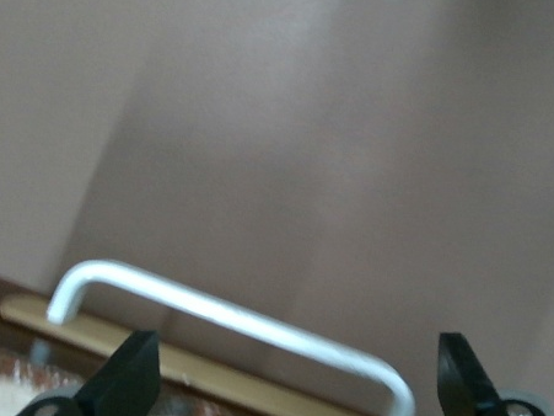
(1) To center the gripper on the white handle, go left or right?
Solution: left
(2) Advance the TCP 30 centimetres along its approach direction: would it remain short of the white handle? Answer yes or no.
Solution: No.
